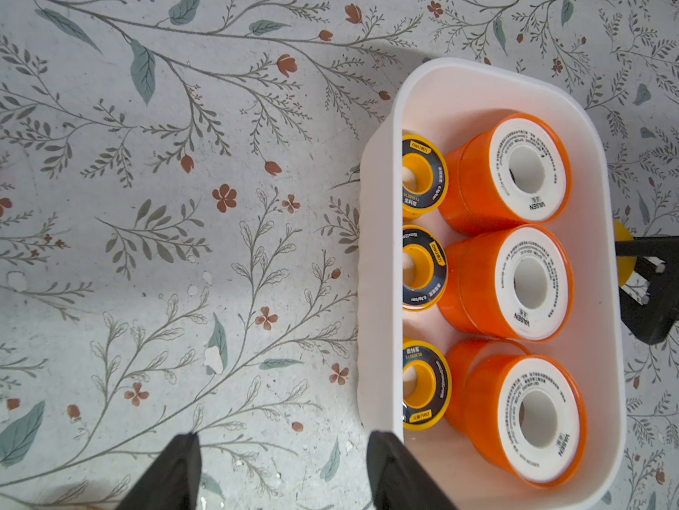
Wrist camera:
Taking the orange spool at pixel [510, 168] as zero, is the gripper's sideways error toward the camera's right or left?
left
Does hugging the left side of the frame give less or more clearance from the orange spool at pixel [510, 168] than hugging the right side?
more
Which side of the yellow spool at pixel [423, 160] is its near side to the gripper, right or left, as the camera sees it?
left
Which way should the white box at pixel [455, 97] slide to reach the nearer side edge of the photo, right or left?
right
